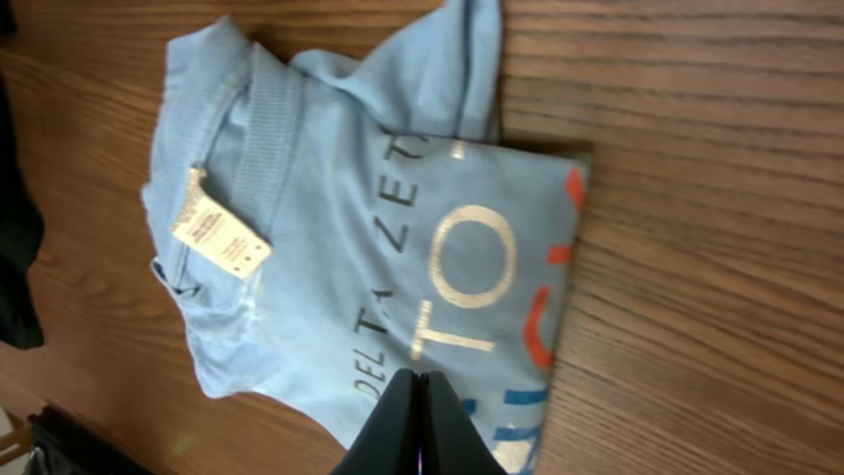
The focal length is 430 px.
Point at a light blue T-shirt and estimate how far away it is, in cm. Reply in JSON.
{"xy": [414, 219], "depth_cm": 16.8}
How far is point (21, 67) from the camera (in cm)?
30.1
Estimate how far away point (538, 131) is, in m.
0.181
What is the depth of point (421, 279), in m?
0.170
